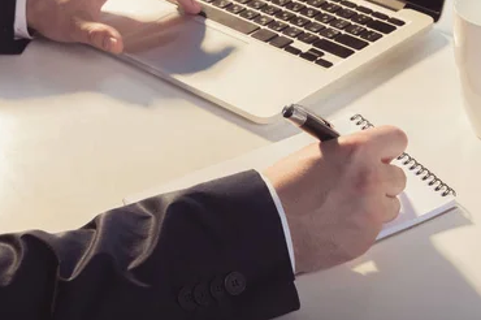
Query: I'm wondering how far the notebook spiral wire seen at (411,163) is from the white shirt cuff seen at (282,220). Answer in cm.
Result: Approximately 11.4 centimetres.
Query: distance the spiral notebook seen at (412,199) and the laptop keyboard seen at (282,11)
Answer in cm.
Result: Approximately 24.4 centimetres.
Query: Let me know whether the white shirt cuff seen at (282,220) is farther from the camera than 63 centimetres.
Result: Yes.
Query: If you measured straight from the spot at (433,13) to the spot at (441,216) with a ruler, what would you get in cm?
Result: Approximately 22.1 centimetres.
Query: Does the laptop keyboard fall at a range of less than 50 centimetres from the camera?
Result: No.
Query: What is the depth value of the spiral notebook in cm?
Result: Approximately 89.6 centimetres.
Query: 170 centimetres: is the notebook spiral wire farther than that from the camera?
Result: No.
